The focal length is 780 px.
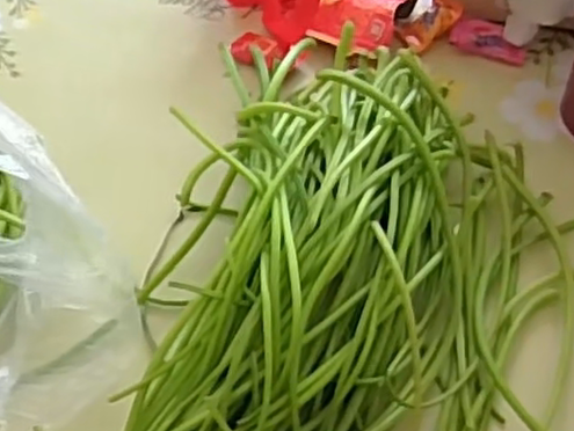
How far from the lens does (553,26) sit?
1.790 ft

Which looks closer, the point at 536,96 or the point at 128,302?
the point at 128,302

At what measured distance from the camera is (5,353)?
0.42 meters

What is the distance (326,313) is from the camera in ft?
1.27

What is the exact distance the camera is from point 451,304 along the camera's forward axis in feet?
1.37

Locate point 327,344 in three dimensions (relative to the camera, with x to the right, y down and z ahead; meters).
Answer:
(0.021, 0.064, 0.385)

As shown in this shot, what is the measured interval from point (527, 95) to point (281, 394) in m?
0.29

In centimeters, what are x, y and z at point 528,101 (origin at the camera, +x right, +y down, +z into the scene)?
(16.5, -7.8, 53.0)

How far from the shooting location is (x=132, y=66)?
578mm

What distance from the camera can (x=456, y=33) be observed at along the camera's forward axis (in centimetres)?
56.0

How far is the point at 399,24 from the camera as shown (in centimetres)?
58.0

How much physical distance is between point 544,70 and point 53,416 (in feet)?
1.28

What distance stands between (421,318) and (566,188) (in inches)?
5.79

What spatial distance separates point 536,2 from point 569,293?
0.21 m

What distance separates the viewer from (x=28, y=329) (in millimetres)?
426

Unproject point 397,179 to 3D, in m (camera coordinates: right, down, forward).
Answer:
(0.060, -0.019, 0.423)

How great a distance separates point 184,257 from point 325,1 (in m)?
0.23

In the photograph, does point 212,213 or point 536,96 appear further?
point 536,96

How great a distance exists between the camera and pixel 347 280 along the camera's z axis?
394 millimetres

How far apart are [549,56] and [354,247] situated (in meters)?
0.25
